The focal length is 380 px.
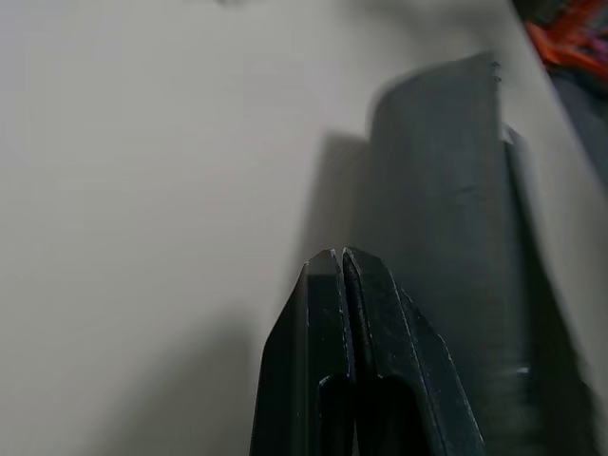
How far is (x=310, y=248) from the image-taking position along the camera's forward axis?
0.14 metres

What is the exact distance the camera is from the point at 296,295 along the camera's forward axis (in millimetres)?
74

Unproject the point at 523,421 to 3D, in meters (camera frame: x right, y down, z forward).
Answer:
(0.042, 0.037, 0.071)

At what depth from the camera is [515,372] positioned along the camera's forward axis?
0.244 feet

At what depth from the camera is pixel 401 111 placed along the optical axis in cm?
13.9

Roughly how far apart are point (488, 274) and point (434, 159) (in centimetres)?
4.4

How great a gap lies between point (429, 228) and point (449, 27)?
0.20 meters

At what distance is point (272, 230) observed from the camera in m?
0.14

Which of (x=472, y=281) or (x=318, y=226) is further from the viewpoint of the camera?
(x=318, y=226)

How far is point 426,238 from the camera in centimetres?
10.3

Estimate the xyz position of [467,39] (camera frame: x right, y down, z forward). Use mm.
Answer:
(108, -126, 245)

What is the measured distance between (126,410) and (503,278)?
0.10m

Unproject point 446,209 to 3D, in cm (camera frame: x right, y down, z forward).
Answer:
(4.0, -0.6, 10.4)

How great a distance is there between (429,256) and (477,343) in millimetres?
27

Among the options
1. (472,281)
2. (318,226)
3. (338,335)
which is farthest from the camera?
(318,226)

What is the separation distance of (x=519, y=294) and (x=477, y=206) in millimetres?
27

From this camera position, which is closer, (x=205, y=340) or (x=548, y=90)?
(x=205, y=340)

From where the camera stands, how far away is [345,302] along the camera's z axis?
0.07 meters

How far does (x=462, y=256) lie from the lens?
9.4 centimetres

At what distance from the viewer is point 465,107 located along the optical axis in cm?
12.2

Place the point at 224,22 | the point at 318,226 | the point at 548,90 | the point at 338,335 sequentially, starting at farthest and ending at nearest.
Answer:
the point at 548,90, the point at 224,22, the point at 318,226, the point at 338,335
